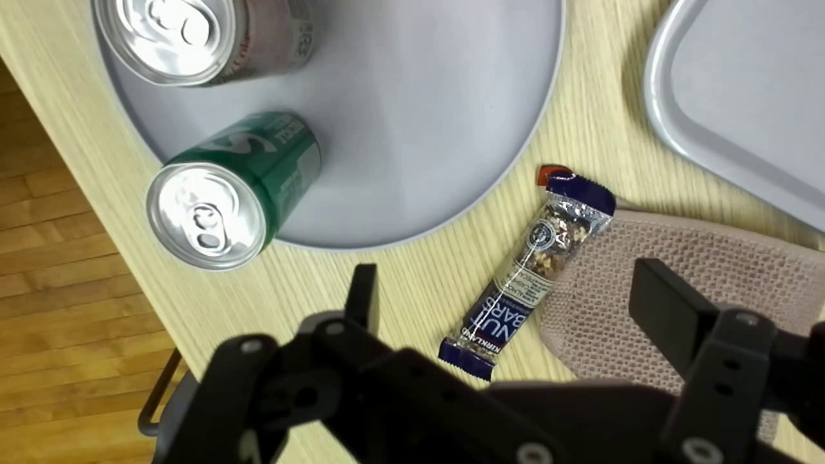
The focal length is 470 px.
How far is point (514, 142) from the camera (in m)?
0.282
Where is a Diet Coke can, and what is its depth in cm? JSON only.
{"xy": [274, 39], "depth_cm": 21.1}
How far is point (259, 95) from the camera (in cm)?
28.9
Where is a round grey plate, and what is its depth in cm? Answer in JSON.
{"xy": [419, 129], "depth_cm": 29.1}
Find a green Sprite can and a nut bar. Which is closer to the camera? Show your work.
Green Sprite can: pixel (277, 161), depth ~ 23.0 cm
Nut bar: pixel (510, 302), depth ~ 31.3 cm
Comparison: 23.0 < 31.3
Closer to the camera: green Sprite can
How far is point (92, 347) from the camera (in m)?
1.282
